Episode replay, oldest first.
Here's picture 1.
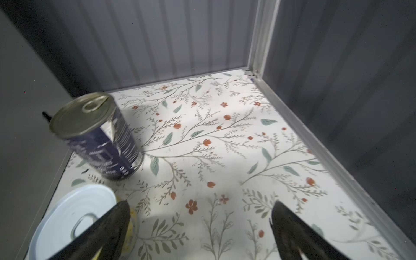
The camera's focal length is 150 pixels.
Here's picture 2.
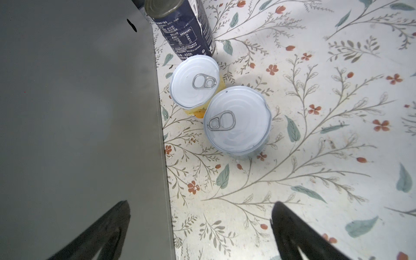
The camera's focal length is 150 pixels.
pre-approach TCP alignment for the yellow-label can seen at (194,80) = left by 0.6 centimeters, up by 5.0 centimeters
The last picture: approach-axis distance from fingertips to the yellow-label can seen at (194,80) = 14.4 centimeters
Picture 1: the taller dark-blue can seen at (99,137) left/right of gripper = left
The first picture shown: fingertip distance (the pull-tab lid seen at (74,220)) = 14.1 centimeters
